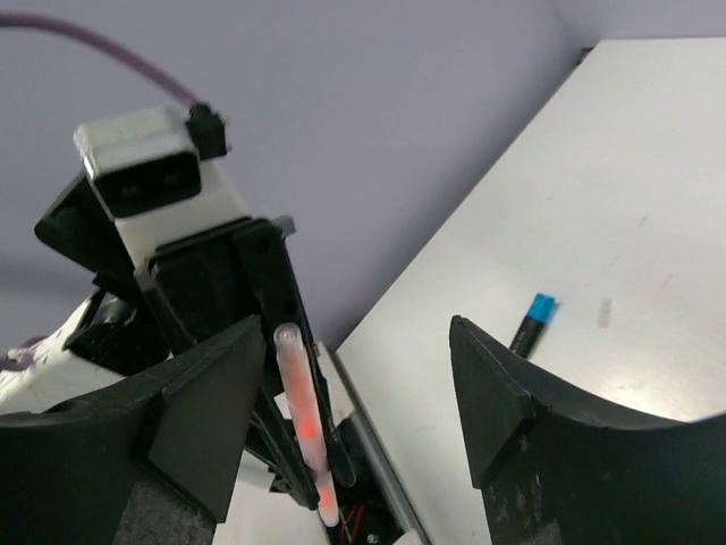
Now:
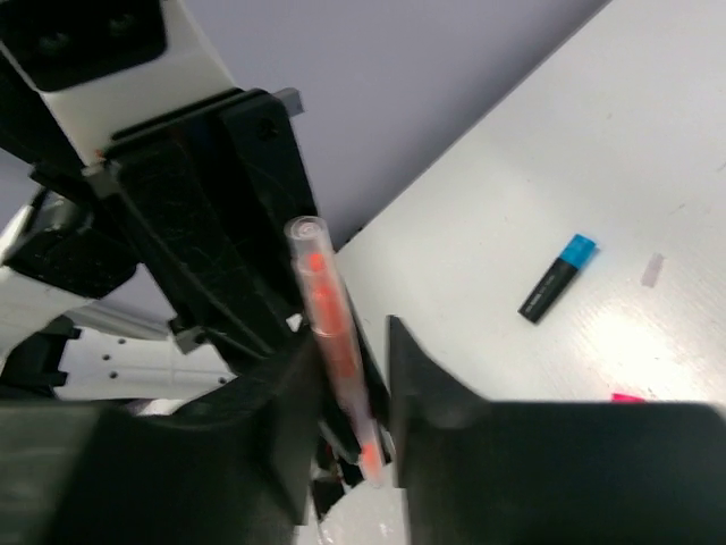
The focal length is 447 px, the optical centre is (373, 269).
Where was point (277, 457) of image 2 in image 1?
on the gripper
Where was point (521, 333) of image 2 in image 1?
hidden
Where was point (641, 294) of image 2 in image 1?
[599, 335]
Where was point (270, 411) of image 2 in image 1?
on the gripper
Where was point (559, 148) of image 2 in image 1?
[515, 228]
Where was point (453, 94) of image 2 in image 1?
[423, 199]
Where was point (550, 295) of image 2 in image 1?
[525, 349]
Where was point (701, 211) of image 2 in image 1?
[633, 259]
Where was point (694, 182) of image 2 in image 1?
[623, 237]
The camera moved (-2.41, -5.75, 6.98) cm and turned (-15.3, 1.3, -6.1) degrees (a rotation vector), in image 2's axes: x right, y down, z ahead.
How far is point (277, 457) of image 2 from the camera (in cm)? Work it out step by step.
In image 1: it moves with the camera, so can't triangulate
Depth by eye ≈ 7.2 cm
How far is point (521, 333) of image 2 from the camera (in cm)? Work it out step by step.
In image 1: hidden, so can't triangulate
Depth by eye ≈ 48.4 cm
